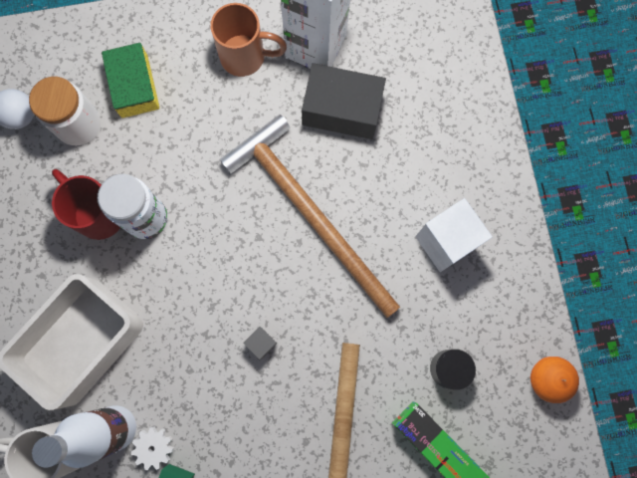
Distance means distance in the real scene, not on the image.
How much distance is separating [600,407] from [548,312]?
76.7cm

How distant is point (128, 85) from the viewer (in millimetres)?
940

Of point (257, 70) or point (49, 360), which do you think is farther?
point (257, 70)

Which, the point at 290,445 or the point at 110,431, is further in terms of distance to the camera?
the point at 290,445

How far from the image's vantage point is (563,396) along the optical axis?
2.816 feet

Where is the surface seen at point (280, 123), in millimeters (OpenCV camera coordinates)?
(-55, -166, 947)

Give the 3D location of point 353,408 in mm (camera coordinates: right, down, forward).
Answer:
(48, 230, 888)

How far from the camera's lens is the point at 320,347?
91.7 cm

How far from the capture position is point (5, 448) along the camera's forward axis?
79.7 cm

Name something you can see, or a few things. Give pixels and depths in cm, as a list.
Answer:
- cylinder (453, 368): 86.8 cm
- ball (14, 109): 92.0 cm

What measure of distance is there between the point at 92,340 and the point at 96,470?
0.174 metres

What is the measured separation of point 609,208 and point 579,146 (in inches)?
6.78

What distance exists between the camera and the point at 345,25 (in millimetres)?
954

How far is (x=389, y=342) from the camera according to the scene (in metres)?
0.919

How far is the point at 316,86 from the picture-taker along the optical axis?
0.921 m

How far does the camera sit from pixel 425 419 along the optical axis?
2.831 ft
